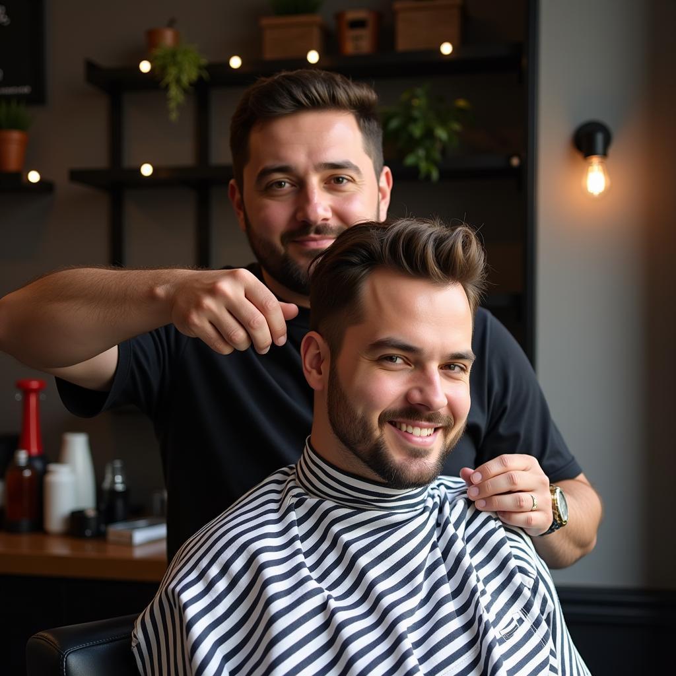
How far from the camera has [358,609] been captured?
1.32 meters

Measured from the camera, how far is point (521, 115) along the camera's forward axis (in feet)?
10.5

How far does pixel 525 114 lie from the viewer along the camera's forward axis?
2934mm

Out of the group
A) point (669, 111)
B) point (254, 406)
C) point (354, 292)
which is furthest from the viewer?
point (669, 111)

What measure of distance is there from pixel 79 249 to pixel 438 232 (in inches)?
101

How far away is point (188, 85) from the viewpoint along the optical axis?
11.1 ft

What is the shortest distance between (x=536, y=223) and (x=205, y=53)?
160cm

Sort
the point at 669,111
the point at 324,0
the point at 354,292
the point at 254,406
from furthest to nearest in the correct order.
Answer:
the point at 324,0
the point at 669,111
the point at 254,406
the point at 354,292

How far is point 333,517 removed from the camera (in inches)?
55.7

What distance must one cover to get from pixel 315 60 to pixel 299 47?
17cm

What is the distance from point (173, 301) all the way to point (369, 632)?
606 mm

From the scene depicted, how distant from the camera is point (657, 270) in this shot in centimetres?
290

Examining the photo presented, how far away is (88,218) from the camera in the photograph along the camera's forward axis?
11.8 feet

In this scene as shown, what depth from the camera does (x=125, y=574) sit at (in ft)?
9.20

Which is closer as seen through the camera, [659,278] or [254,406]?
[254,406]

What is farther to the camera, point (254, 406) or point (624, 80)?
point (624, 80)

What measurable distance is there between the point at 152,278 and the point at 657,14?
7.61 ft

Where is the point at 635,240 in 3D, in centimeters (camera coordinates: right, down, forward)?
(104, -34, 291)

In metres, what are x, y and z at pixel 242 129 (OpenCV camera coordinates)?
(-0.21, -0.47, 1.86)

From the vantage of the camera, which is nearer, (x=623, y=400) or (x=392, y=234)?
(x=392, y=234)

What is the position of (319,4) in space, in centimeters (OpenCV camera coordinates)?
(-7, -132, 329)

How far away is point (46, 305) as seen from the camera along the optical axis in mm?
1503

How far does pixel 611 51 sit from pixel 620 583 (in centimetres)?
188
